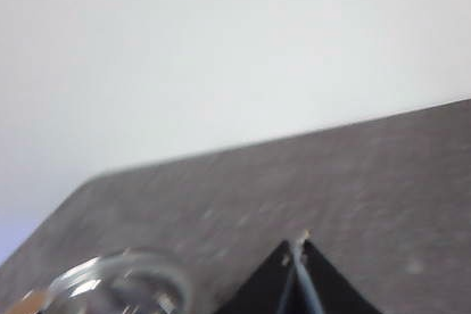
Lining my fingers up with the lid at (x=94, y=310) takes a sideways move of 20 centimeters to the left.
Along where the gripper points, the separation between its tips and the lid at (x=94, y=310) is 30 centimeters.
According to the wrist camera, the lid at (x=94, y=310) sits relative to the claw's center line at 25 centimeters down.
